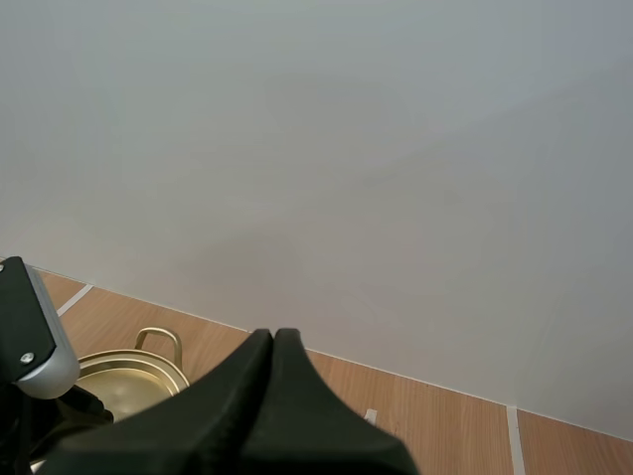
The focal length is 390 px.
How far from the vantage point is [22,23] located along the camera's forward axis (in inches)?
13.87

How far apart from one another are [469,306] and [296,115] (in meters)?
0.26

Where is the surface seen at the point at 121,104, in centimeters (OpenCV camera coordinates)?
(-18.8, -12.8, 37.2)

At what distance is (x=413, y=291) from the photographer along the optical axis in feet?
1.32

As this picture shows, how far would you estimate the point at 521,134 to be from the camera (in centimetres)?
28.0

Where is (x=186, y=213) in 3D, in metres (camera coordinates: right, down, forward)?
(-0.147, -0.028, 0.436)

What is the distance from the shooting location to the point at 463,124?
0.945 feet

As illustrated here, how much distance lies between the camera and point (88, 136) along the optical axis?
411 mm

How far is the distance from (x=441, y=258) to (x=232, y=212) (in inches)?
8.67

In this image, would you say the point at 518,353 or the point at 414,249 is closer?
the point at 414,249

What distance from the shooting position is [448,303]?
0.40m

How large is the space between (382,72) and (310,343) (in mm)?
351

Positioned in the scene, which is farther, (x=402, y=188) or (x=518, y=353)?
(x=518, y=353)

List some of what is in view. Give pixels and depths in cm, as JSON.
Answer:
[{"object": "pot", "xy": [129, 372], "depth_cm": 39.6}]

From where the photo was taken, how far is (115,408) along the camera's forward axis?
0.36 metres

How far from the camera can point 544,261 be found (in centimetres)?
33.6

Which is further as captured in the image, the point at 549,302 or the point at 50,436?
the point at 549,302

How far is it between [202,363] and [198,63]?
1.157 ft
